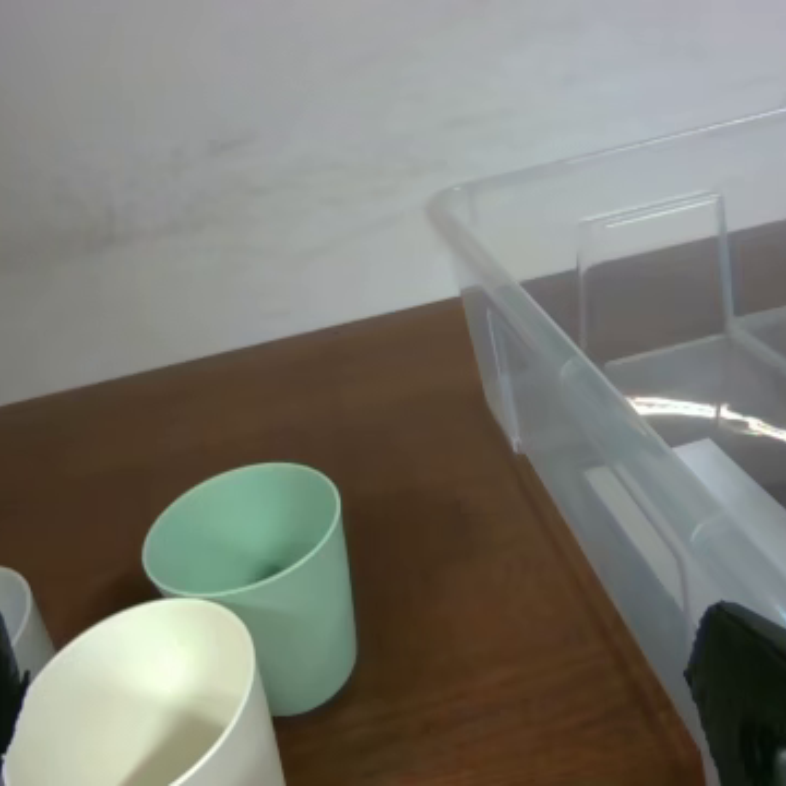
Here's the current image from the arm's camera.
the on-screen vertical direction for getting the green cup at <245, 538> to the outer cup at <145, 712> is down
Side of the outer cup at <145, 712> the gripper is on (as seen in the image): right
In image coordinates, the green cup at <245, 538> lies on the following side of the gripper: left.
